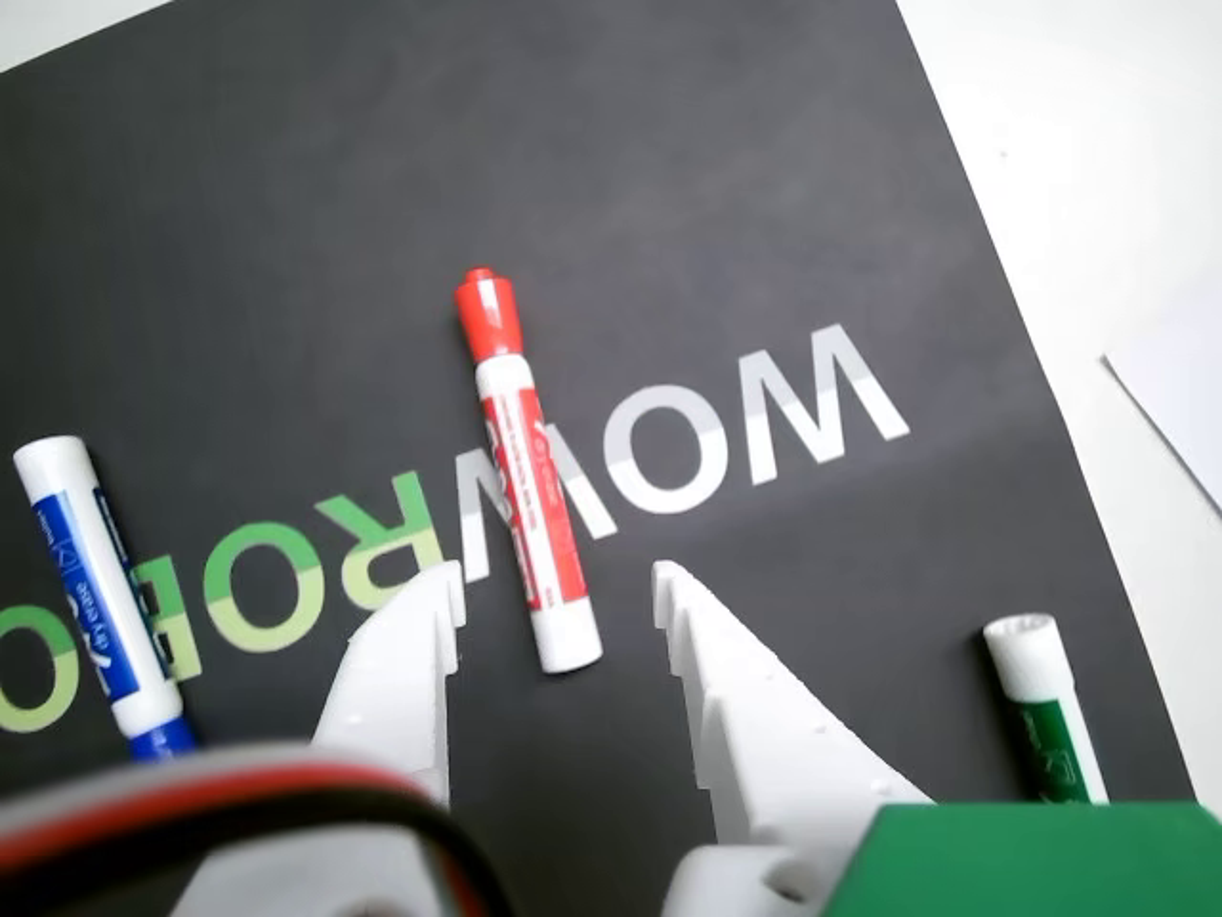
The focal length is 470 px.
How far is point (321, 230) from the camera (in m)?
0.194
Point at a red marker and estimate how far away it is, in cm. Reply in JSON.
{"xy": [526, 478], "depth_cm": 16.3}
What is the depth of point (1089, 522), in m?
0.169
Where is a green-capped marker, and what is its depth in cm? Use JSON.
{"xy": [1045, 702], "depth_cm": 15.1}
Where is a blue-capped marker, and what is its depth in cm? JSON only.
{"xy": [96, 593], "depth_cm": 16.3}
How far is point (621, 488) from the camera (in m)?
0.178
